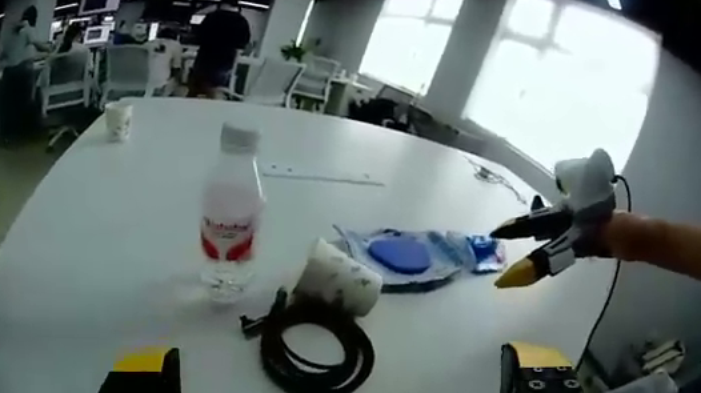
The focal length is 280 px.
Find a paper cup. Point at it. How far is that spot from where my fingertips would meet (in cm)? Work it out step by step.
Where the fingertips would meet: at (325, 339), depth: about 12.4 cm
Paper cup: at (333, 279), depth: about 27.2 cm
Ahead = object depth - fingertip depth = 27.2 - 12.4 = 14.8 cm
Right of the fingertips: about 0.6 cm
Down from the fingertips: about -0.4 cm
Distance = sqrt(ahead^2 + right^2 + down^2) = sqrt(14.8^2 + 0.6^2 + (-0.4)^2) = 14.8 cm
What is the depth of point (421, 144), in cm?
123.5
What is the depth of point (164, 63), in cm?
177.1
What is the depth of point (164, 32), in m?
2.036
